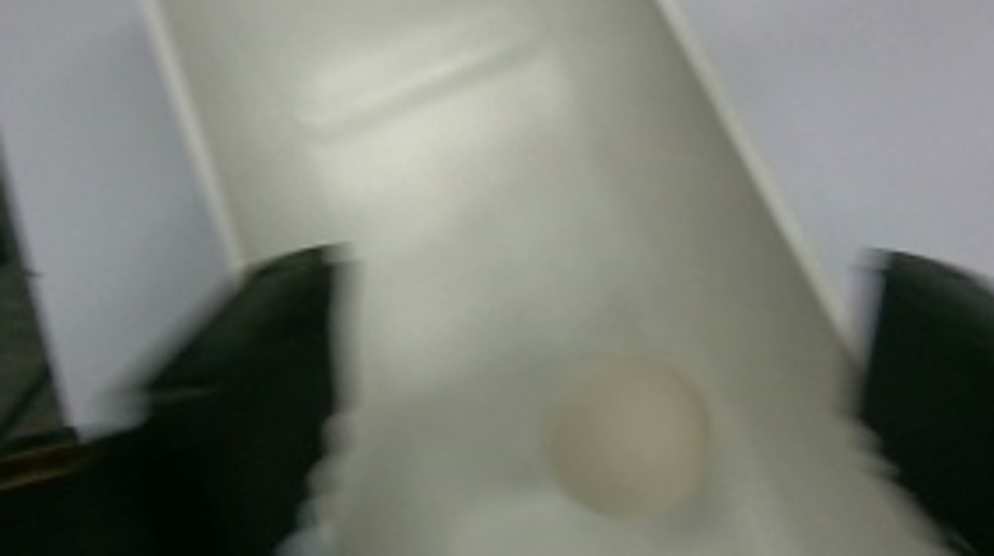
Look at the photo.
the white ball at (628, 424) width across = 4.6 cm.
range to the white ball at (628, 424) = 21.6 cm.
